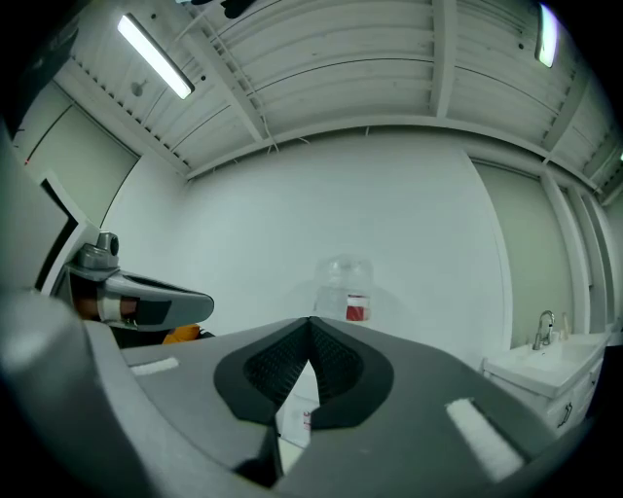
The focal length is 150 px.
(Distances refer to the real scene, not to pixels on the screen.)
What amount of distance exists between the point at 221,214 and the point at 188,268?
0.723 m

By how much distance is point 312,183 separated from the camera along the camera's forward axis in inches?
47.84

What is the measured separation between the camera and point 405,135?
111.1 cm

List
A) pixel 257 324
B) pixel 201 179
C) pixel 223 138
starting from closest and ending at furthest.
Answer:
pixel 257 324, pixel 223 138, pixel 201 179

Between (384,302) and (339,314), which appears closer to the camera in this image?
(339,314)

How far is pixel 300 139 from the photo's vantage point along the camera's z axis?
1541mm

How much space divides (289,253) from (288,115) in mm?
1542

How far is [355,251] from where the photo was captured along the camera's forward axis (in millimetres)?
884

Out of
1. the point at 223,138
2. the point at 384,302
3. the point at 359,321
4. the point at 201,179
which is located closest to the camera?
the point at 359,321

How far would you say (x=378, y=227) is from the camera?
89.2 centimetres

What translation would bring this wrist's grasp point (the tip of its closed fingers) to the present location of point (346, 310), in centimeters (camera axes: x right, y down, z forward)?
(14.2, 19.1, 41.5)

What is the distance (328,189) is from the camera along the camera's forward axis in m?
1.137

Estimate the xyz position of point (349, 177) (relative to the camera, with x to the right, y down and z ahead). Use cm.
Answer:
(32.4, -56.4, 111.4)

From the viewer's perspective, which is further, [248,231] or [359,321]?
[248,231]

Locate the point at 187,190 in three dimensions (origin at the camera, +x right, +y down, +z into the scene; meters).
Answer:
(-2.271, -1.043, 2.155)

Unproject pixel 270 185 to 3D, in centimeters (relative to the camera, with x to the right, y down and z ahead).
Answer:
(-40.4, -61.8, 139.3)

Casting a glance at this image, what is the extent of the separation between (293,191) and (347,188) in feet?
1.537

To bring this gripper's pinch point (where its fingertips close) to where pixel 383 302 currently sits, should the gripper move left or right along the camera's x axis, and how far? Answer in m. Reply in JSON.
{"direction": "right", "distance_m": 0.403}

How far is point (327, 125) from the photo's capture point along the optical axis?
48.85 inches

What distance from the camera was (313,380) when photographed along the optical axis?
0.424 m

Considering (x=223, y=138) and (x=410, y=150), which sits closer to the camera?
(x=410, y=150)

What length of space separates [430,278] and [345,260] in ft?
1.769

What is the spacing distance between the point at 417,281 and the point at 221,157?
8.547ft

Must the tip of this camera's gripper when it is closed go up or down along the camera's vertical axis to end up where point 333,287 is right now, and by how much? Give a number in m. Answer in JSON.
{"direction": "down", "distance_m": 0.115}

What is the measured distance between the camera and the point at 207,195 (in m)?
1.758

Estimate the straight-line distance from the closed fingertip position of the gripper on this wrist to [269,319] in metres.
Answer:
0.937

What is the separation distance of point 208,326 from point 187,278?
0.641 meters
